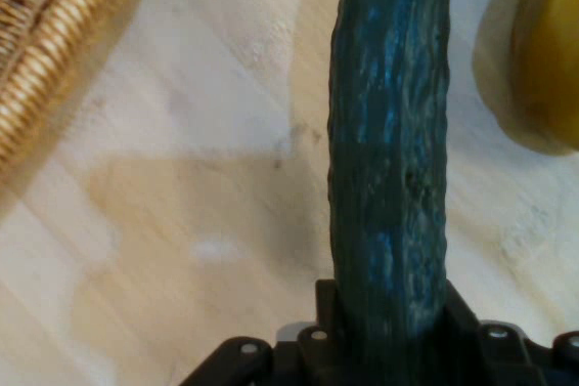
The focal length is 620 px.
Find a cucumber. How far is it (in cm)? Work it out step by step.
Position in the image: (389, 80)
Edges: (329, 186), (445, 186)
Span in the image = 445 - 329 = 116 px
True span ~ 2.8 cm
Depth = focal length * true span / span in the image = 620 * 2.8 / 116 = 15.0 cm
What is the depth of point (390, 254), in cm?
14.7
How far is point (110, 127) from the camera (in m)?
0.24
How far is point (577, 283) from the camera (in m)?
0.24
